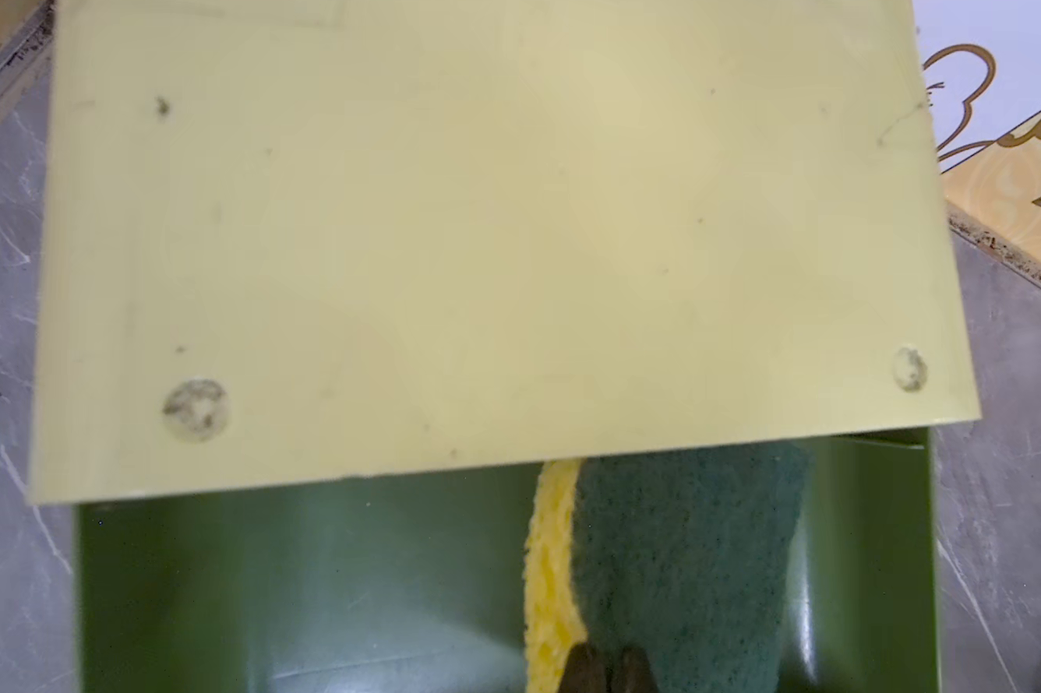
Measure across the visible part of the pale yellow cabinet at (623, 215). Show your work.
Actual span ≈ 17.9 cm
Edge pixels: (45, 215), (945, 215)
Apparent span = 945 − 45 = 900 px
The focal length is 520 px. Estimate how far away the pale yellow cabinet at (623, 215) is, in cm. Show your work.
Depth = focal length × actual span ÷ apparent span = 520 × 17.9 ÷ 900 = 10.3 cm
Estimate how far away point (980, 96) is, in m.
0.365
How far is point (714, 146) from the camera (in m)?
0.114
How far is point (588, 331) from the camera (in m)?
0.101
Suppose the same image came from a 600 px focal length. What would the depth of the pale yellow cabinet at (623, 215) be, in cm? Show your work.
Depth = focal length × actual span ÷ apparent span = 600 × 17.9 ÷ 900 = 11.9 cm
